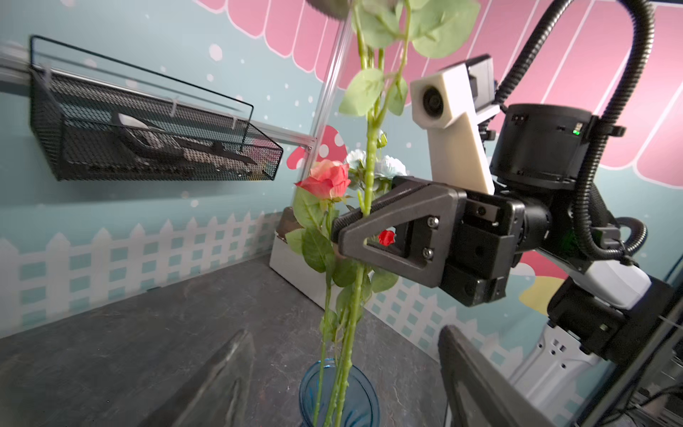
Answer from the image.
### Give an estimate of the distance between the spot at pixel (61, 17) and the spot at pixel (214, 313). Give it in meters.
0.577

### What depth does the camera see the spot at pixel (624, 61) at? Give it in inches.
20.4

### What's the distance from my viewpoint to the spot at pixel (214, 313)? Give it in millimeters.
595

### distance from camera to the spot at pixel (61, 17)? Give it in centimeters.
35.8

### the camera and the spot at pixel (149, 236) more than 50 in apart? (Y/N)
N

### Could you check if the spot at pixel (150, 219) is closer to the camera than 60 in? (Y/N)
Y

